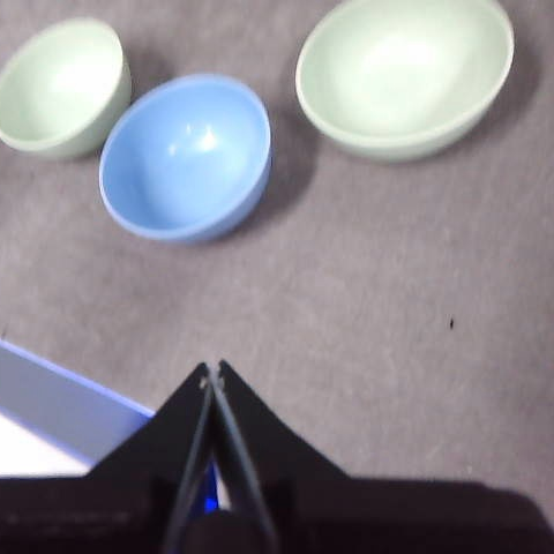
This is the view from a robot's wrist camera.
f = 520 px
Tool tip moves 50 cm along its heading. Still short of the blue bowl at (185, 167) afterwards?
No.

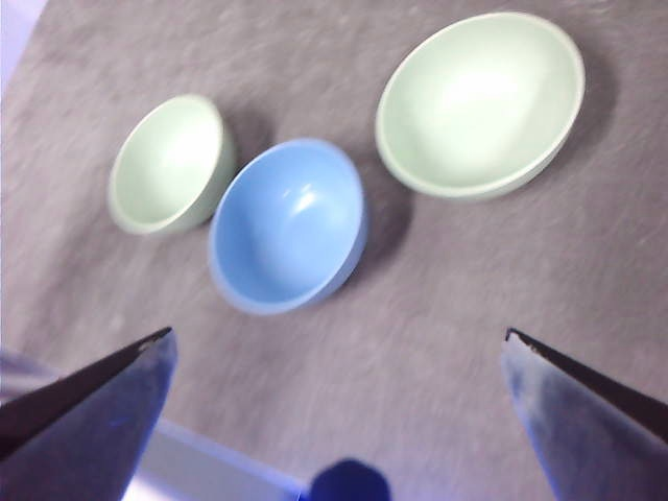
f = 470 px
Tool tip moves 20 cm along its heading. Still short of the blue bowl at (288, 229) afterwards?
Yes.

